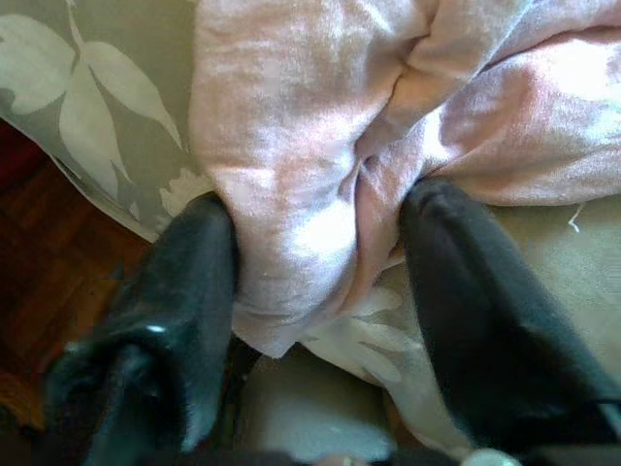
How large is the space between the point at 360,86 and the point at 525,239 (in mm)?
55

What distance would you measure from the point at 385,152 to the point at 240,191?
3.4 centimetres

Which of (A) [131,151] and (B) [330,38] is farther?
(A) [131,151]

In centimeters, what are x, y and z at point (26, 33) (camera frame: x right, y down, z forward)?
(-8.5, -6.0, 11.8)

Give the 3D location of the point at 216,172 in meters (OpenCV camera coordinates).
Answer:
(-0.019, -0.012, 0.081)

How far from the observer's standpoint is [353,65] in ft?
0.22

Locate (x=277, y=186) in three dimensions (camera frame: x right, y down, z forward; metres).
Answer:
(-0.006, -0.009, 0.078)

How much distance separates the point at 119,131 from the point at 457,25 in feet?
0.32

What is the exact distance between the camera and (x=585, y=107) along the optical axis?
7.7cm

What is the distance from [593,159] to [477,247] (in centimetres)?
4.0

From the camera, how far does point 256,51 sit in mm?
67

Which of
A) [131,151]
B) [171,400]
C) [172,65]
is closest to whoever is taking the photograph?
[171,400]

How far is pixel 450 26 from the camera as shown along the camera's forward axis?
2.50 inches

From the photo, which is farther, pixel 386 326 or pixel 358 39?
pixel 386 326

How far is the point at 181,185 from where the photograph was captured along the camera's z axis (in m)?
0.11

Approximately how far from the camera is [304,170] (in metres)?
0.08

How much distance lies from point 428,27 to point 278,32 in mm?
26

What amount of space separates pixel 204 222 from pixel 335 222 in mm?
29

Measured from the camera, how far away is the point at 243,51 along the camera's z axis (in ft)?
0.23

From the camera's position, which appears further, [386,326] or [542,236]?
[386,326]

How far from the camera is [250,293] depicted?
9.5cm

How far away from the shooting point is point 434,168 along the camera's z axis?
91 millimetres

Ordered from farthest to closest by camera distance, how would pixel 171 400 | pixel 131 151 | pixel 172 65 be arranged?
pixel 131 151, pixel 172 65, pixel 171 400
